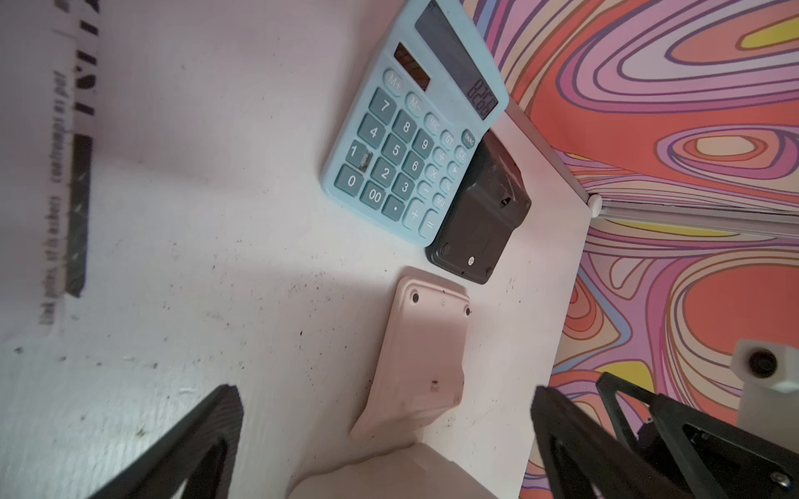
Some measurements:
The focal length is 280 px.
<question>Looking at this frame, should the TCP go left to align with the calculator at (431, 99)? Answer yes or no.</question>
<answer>no</answer>
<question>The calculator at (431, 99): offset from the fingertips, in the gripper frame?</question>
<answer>0.022 m right, 0.085 m up and 0.169 m forward</answer>
